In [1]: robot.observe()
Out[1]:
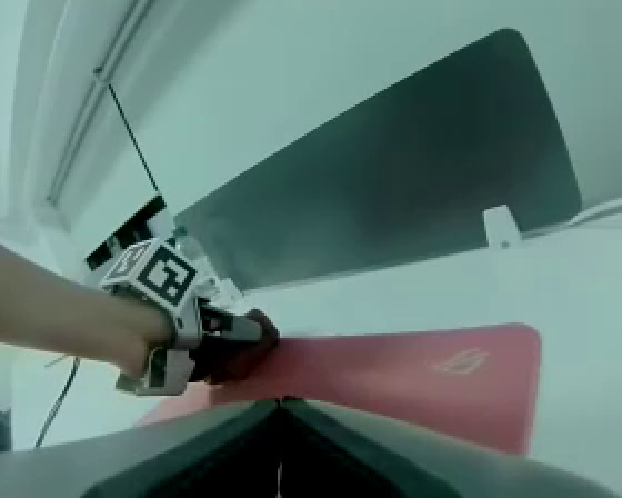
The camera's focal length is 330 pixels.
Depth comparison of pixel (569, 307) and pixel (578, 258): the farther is pixel (578, 258).
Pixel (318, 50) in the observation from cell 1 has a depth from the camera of 27.7 in.
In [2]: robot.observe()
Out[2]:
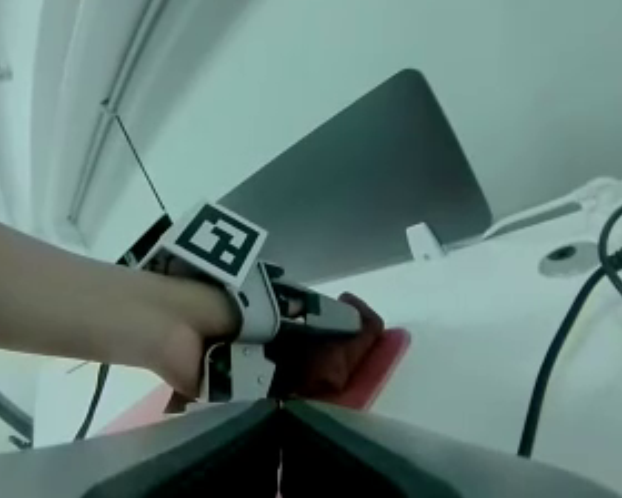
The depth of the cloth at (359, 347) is 12.6 in.
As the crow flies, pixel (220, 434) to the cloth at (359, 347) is 9.9 in.
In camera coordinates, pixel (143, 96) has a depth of 47.4 in.
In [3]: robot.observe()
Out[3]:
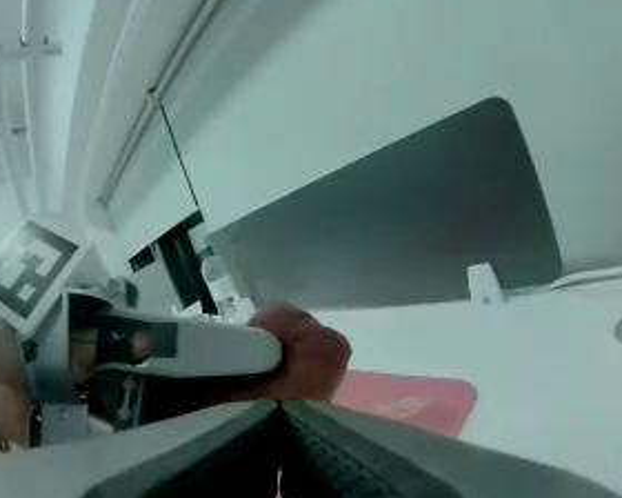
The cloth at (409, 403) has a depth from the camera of 12.2 in.
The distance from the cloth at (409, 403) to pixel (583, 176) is 20.3 in.
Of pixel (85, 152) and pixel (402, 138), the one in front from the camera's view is pixel (402, 138).
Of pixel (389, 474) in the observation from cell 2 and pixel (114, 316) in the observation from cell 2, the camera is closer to pixel (389, 474) in the observation from cell 2.
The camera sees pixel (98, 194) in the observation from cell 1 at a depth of 68.8 in.
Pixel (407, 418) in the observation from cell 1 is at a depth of 9.6 in.
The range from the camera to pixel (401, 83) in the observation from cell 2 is 15.7 in.
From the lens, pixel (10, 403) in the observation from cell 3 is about 5.6 in away.
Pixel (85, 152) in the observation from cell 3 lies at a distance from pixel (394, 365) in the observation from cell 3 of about 97.8 in.
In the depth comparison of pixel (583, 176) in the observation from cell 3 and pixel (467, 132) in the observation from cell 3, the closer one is pixel (467, 132) in the observation from cell 3.
